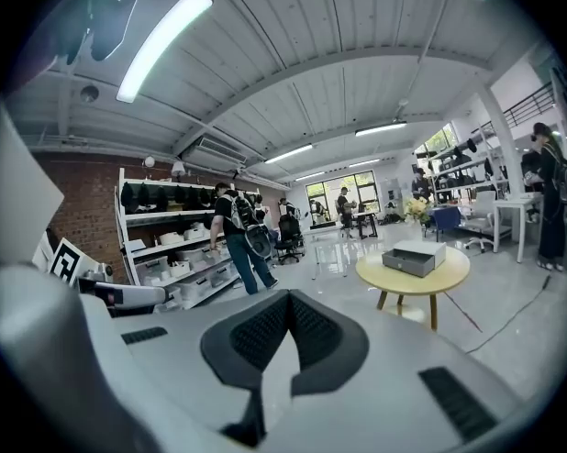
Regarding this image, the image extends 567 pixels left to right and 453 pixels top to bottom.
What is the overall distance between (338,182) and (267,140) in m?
3.154

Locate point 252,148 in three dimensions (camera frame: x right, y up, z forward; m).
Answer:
(-0.762, 1.896, 3.052)

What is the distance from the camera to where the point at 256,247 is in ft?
5.909

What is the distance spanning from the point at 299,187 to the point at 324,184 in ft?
3.192

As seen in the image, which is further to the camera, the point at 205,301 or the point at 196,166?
the point at 196,166

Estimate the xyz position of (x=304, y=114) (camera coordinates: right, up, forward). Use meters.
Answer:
(0.363, 2.088, 2.115)

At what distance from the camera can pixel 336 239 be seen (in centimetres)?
204.2

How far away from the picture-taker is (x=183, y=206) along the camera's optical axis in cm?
180.7

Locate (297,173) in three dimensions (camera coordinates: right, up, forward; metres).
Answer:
(0.508, 1.918, 4.805)

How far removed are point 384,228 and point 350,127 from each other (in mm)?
3435

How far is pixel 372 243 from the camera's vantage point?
3.045 meters

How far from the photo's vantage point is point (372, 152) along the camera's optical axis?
12.223 feet

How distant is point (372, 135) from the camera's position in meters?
2.872

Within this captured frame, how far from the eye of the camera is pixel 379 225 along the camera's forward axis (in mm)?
4799

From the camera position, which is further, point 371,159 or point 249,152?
point 371,159

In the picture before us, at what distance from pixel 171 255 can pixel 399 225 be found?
6130 millimetres

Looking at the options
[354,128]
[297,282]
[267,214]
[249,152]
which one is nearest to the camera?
[297,282]

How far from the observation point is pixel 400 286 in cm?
40.3

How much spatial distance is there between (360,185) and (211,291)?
555.2 centimetres

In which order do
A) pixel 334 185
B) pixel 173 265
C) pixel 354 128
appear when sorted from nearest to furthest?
1. pixel 173 265
2. pixel 354 128
3. pixel 334 185

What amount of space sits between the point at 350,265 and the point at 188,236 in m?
2.633

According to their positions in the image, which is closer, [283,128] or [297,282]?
[297,282]

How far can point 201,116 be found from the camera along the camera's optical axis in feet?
5.522
